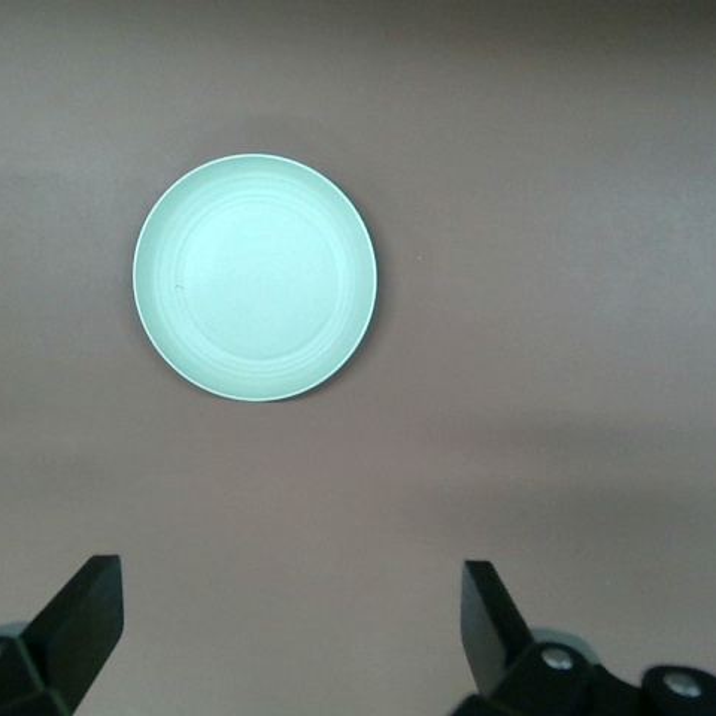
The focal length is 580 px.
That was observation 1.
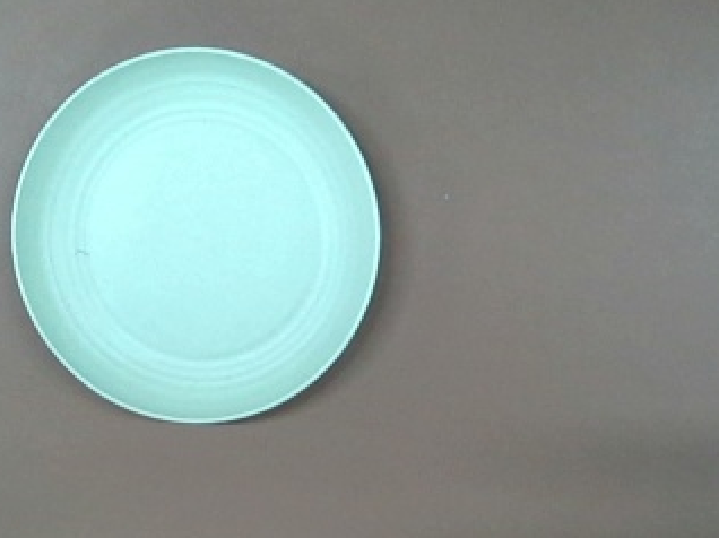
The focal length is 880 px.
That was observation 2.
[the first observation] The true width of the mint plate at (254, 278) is 23 centimetres.
